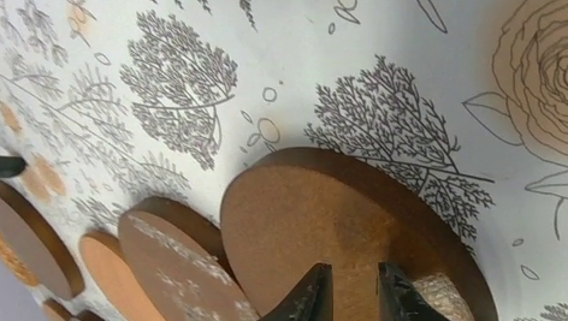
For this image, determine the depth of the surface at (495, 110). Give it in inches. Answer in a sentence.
The camera sees the surface at (495, 110) at a depth of 4.4 in.

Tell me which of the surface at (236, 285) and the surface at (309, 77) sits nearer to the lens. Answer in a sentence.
Between the surface at (309, 77) and the surface at (236, 285), the nearer to the camera turns out to be the surface at (309, 77).

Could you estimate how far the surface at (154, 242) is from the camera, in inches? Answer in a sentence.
From the viewpoint of this photo, the surface at (154, 242) is 10.0 in away.

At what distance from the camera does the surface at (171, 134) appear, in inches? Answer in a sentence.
The distance from the camera to the surface at (171, 134) is 8.5 in.

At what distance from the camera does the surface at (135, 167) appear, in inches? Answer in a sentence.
The surface at (135, 167) lies at roughly 10.0 in from the camera.

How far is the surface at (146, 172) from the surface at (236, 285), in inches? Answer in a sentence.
The actual distance between the surface at (146, 172) and the surface at (236, 285) is close to 2.7 in.

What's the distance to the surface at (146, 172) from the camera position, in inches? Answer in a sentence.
The surface at (146, 172) lies at roughly 9.8 in from the camera.

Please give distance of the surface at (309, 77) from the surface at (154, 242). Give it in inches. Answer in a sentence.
Going straight from the surface at (309, 77) to the surface at (154, 242) covers 5.5 in.

